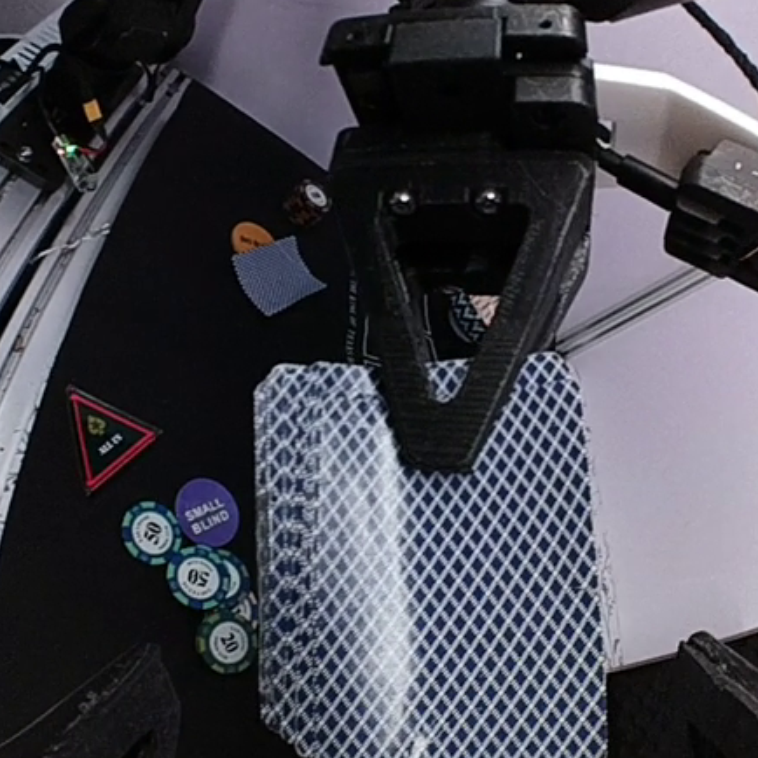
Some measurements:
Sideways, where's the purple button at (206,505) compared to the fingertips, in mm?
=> Estimate: 135 mm left.
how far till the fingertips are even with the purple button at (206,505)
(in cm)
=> I'd say 23.3 cm.
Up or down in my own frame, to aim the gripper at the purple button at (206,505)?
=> You'd move down.
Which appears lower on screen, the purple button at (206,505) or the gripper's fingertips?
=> The gripper's fingertips are lower in the 2D image.
